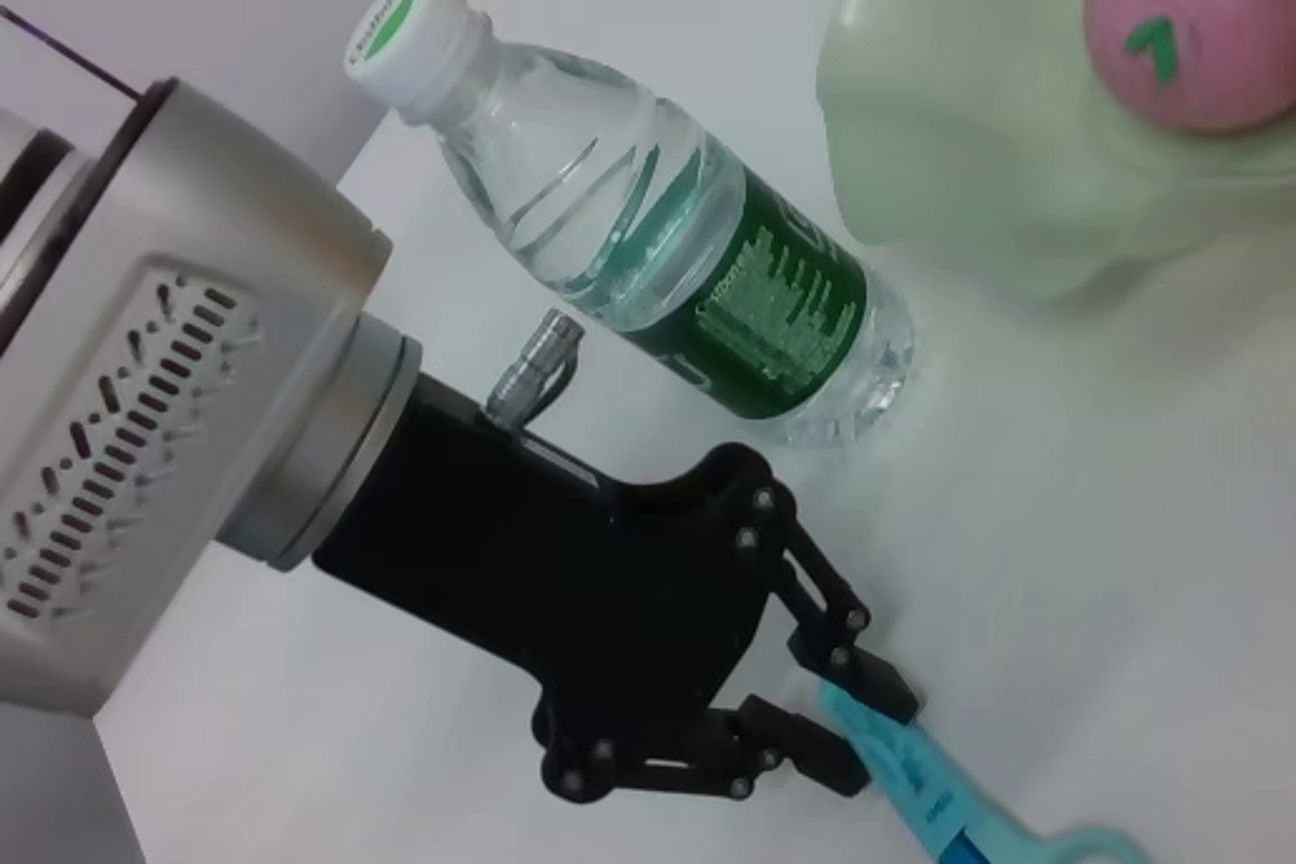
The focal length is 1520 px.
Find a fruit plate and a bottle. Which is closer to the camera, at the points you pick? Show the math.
Fruit plate: at (980, 141), depth ≈ 45.5 cm
Bottle: at (616, 199), depth ≈ 38.4 cm
Compare the depths: 38.4 < 45.5
Answer: bottle
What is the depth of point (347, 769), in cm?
54.5
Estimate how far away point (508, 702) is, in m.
0.503
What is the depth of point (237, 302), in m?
0.249
